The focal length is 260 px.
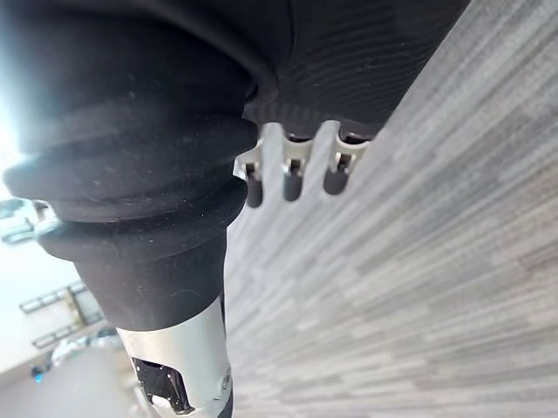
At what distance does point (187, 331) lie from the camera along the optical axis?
65 mm

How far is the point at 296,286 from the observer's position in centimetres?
104.6

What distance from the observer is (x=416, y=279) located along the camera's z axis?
0.658m

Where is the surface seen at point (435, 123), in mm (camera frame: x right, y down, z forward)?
(315, -186, 506)

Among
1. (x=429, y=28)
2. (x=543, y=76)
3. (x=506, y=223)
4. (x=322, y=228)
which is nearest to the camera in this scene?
(x=429, y=28)

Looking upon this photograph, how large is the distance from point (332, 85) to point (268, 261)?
3.535 ft

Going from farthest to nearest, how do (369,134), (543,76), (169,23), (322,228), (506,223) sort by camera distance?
(322,228)
(506,223)
(543,76)
(369,134)
(169,23)

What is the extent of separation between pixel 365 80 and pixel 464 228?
0.592m

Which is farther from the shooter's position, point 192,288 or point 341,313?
point 341,313

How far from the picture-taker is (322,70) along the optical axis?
6.8 centimetres

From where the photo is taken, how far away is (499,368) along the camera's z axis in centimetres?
58.6

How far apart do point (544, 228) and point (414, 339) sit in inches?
17.01

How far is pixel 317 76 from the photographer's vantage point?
0.234ft

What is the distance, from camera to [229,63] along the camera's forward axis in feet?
0.165

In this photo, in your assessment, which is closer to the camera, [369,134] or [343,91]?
[343,91]

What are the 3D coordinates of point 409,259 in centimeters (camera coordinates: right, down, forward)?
(34.0, 10.1, 65.2)

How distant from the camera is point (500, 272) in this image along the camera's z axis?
0.516 m

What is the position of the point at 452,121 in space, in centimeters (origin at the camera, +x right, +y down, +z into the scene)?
(33.5, -18.2, 48.6)

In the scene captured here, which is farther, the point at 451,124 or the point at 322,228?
the point at 322,228

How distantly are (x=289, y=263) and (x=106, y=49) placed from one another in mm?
1010

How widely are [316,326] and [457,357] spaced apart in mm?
483

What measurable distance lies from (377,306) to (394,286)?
4.27 inches

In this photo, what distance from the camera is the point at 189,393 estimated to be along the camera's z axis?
0.068 metres
